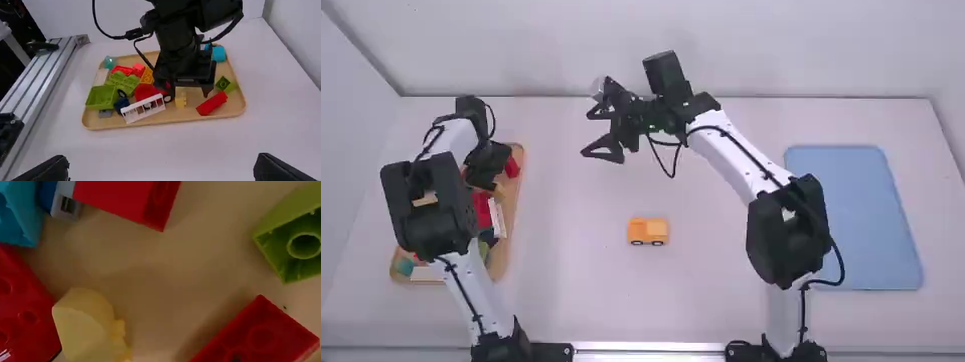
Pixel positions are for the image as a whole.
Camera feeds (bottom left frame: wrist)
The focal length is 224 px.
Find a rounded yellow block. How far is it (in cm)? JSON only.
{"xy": [87, 344], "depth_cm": 9.3}
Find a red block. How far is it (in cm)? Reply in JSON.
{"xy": [251, 355], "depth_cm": 10.6}
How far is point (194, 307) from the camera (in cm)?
12.3
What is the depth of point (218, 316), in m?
0.126
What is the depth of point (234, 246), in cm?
11.5
